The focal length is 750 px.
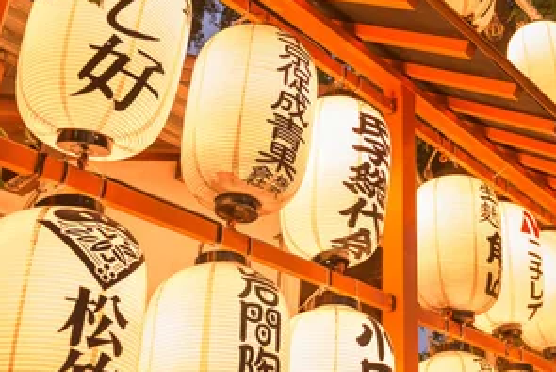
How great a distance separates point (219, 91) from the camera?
3276 millimetres

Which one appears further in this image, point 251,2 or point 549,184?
point 549,184

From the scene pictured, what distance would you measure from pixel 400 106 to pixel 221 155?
209cm

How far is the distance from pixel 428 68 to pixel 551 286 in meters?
1.83

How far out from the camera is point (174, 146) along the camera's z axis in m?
5.89

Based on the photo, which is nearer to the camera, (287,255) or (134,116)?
(134,116)

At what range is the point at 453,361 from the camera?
406 centimetres

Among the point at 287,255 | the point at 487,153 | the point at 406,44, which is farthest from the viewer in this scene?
the point at 487,153

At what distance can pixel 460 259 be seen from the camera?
4321 millimetres

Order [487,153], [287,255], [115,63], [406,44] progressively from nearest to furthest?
[115,63] → [287,255] → [406,44] → [487,153]

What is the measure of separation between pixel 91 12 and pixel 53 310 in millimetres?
1098

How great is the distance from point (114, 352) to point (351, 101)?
207 centimetres

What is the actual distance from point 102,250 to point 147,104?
59 centimetres

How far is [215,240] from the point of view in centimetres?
350

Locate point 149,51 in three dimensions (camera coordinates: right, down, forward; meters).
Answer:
(-0.47, -0.50, 2.90)

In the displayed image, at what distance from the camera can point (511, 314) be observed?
484cm

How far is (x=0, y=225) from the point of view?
2.61 m

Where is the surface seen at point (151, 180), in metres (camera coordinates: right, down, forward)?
(-1.07, -0.05, 6.67)

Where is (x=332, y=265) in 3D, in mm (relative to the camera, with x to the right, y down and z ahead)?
(285, 409, 3863)

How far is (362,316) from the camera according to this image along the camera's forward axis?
3491 millimetres

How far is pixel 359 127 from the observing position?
12.9 ft

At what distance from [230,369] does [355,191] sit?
129 cm
